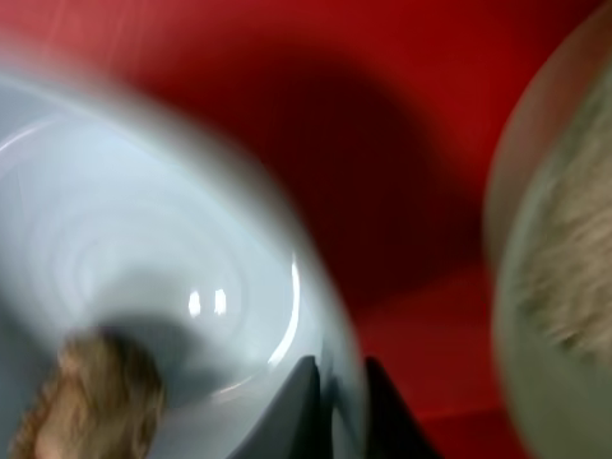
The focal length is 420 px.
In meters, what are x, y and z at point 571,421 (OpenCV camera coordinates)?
(0.068, 0.049, 0.099)

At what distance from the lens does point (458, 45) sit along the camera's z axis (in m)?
0.087

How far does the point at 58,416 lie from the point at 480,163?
4.89 inches

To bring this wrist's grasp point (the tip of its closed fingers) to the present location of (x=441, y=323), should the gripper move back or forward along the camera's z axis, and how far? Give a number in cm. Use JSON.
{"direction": "forward", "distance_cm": 1.9}

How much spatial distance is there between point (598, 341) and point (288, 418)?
8.2 cm

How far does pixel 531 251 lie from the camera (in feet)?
0.301

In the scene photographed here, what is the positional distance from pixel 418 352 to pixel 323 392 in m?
0.045

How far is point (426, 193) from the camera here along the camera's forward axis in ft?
0.329

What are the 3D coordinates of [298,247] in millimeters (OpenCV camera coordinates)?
(-2, 5, 109)

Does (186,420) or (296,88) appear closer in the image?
(296,88)

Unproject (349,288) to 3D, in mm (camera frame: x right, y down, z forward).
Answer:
(12, 16, 112)

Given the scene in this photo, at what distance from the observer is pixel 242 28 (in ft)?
0.299

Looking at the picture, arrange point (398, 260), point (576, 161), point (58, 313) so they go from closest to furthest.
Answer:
point (576, 161) < point (398, 260) < point (58, 313)

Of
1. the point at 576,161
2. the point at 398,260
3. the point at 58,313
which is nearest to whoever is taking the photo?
the point at 576,161

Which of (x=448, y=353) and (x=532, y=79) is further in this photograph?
(x=448, y=353)

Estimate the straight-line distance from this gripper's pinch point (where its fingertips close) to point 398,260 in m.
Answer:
0.033

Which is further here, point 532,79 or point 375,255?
point 375,255

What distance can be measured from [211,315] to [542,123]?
0.322ft

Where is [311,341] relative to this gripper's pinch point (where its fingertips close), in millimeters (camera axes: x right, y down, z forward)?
(-6, -3, 21)

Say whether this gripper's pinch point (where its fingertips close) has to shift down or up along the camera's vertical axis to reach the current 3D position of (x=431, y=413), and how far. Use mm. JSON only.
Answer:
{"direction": "down", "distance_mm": 24}

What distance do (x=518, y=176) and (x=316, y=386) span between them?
6.3 cm

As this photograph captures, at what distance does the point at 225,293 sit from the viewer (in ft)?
0.385

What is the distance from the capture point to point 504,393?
4.77 inches

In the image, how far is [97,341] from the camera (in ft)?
0.411

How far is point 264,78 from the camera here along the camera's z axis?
9.4 cm

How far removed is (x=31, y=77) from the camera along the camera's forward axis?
0.101m

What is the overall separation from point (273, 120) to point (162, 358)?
0.080m
